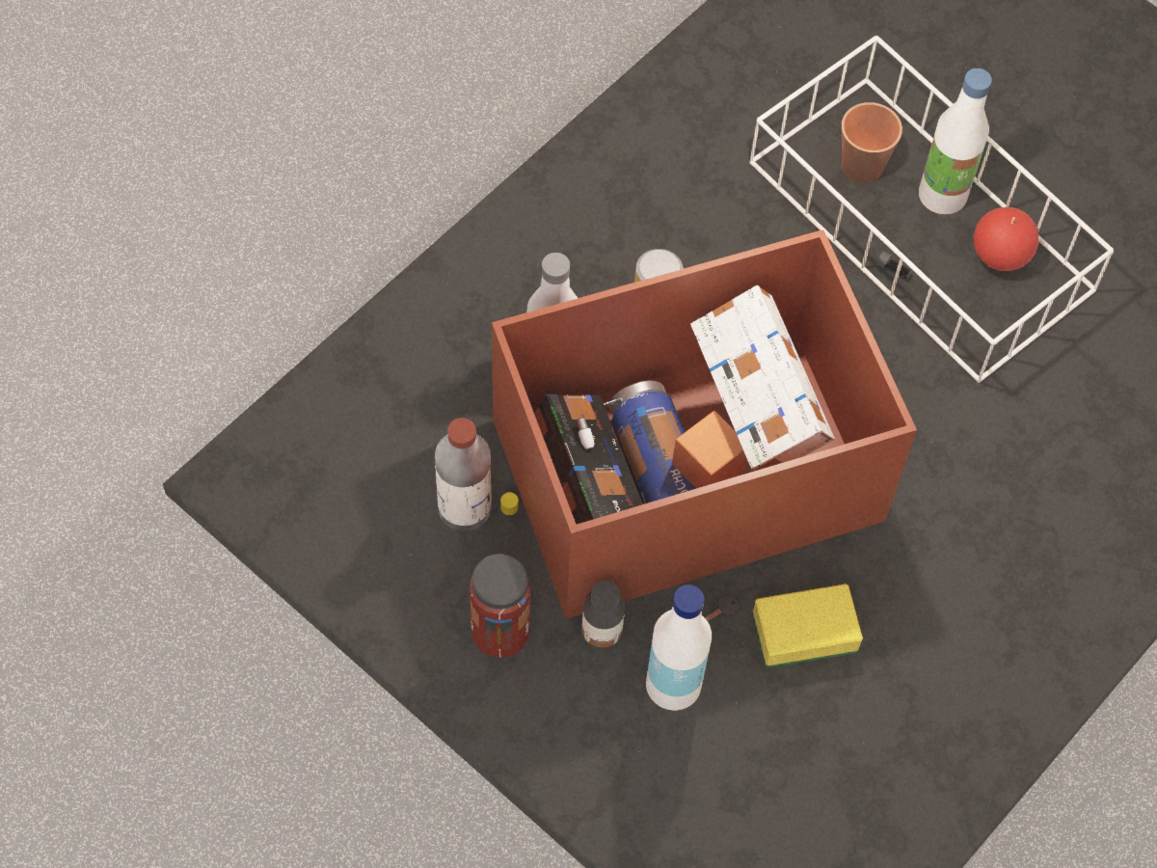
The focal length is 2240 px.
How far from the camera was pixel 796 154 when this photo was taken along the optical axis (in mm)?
2645

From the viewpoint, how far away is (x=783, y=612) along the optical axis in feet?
7.969

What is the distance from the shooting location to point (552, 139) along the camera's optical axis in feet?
9.045

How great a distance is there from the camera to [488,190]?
12.416 feet

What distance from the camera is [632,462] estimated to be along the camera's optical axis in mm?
2498

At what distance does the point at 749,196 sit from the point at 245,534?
74.1 centimetres

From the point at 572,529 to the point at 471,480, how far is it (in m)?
0.176

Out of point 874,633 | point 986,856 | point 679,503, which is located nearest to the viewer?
point 679,503

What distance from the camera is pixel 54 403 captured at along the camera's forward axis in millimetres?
3571

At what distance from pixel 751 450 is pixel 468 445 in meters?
0.301

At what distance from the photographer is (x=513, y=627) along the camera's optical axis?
7.759 ft

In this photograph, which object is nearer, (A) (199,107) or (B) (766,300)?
(B) (766,300)

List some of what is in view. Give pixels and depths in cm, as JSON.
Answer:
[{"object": "cup", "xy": [868, 141], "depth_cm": 274.6}, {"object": "sponge", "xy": [807, 625], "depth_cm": 242.3}]

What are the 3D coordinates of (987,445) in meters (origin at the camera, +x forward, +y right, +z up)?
(2.576, 0.470, -0.013)

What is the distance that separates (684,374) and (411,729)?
96.3 cm

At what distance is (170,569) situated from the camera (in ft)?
11.295

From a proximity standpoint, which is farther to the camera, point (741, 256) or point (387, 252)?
point (387, 252)

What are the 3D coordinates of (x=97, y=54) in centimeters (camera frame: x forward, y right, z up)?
(389.3, -83.4, 65.9)
